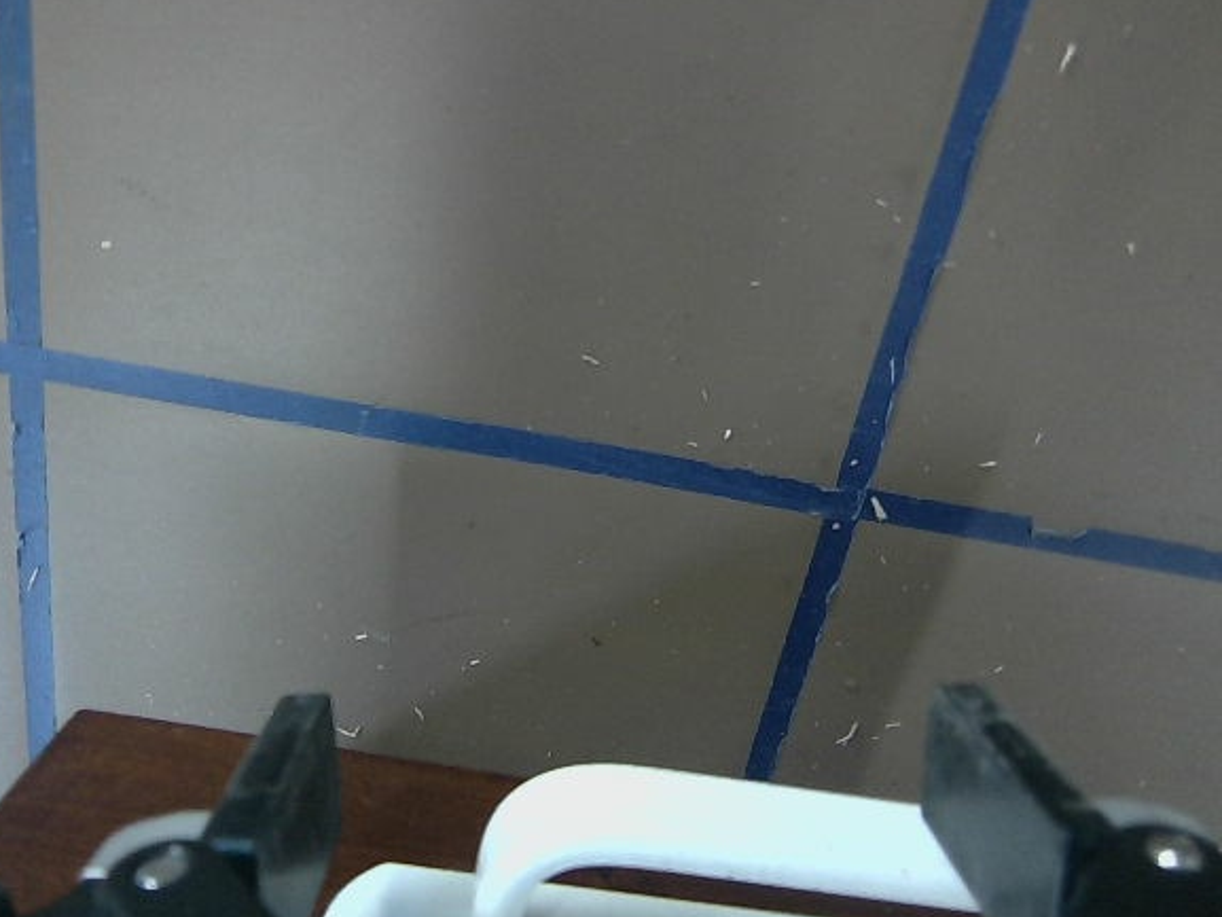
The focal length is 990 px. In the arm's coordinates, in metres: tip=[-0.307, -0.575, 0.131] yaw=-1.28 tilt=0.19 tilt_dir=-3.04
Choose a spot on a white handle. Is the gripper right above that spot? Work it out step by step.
White handle: pixel (814, 841)
Going straight down, the gripper lands at: (626, 420)
Error right in the picture ≈ 0.033 m
Error up in the picture ≈ -0.036 m
Picture right, in the arm's axes = (cos(yaw), sin(yaw)) = (cos(-1.28), sin(-1.28)) = (0.287, -0.958)
Picture up, in the arm's axes = (-sin(yaw), cos(yaw)) = (0.958, 0.287)
Move = error right × picture right + error up × picture up = 0.033 × (0.287, -0.958) + (-0.036) × (0.958, 0.287) = (-0.025, -0.042) m
Goal = tip + move = (-0.307, -0.575) + (-0.025, -0.042) = (-0.332, -0.617) m
Length of the move = √((-0.025)² + (-0.042)²) = 0.049 m
Lined up (within 0.02 m)? 0.049 ≥ 0.02, so no
